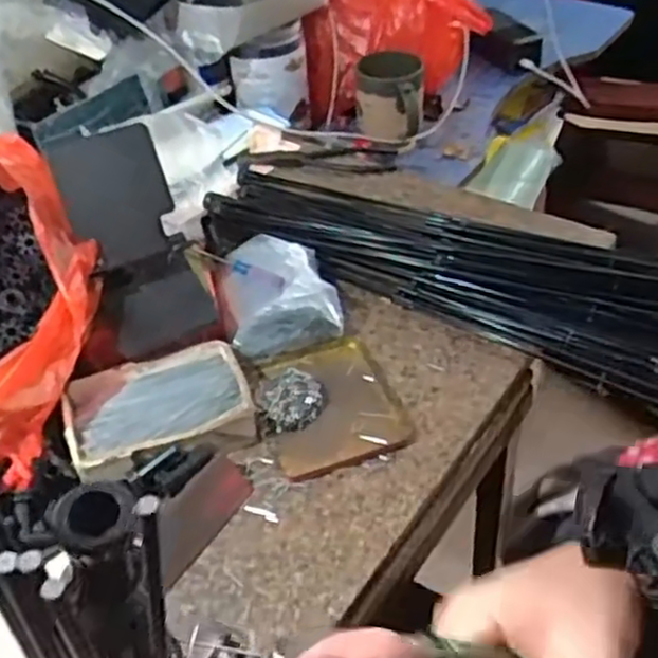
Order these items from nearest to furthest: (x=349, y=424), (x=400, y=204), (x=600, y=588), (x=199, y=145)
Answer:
1. (x=600, y=588)
2. (x=349, y=424)
3. (x=400, y=204)
4. (x=199, y=145)

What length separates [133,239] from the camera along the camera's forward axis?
2.029 ft

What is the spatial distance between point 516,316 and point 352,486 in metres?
0.203

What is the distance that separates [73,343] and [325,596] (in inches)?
9.92

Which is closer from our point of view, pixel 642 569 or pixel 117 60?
pixel 642 569

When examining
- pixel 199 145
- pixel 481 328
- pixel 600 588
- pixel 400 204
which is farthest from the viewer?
pixel 199 145

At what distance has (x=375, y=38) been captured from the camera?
0.976 m

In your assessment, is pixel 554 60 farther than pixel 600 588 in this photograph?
Yes

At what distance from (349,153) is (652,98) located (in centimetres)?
74.4

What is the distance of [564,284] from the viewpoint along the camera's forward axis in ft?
2.098

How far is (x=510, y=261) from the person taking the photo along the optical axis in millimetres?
663

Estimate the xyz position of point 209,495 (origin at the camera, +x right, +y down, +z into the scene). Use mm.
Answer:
(-81, 114, 546)

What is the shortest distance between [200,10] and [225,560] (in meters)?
0.605

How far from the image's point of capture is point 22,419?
54.0 centimetres

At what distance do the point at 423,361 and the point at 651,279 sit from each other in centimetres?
19.3

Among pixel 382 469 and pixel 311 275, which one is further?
pixel 311 275

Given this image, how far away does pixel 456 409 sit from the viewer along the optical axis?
0.597 meters

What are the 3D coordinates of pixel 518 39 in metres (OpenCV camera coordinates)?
(0.278, -0.423, 1.139)

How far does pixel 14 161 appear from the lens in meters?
0.577

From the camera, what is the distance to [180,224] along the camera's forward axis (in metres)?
0.797

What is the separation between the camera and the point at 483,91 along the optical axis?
3.530 feet

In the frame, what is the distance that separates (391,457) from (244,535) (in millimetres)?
117

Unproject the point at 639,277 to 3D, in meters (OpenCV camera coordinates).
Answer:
(0.251, -0.041, 0.633)
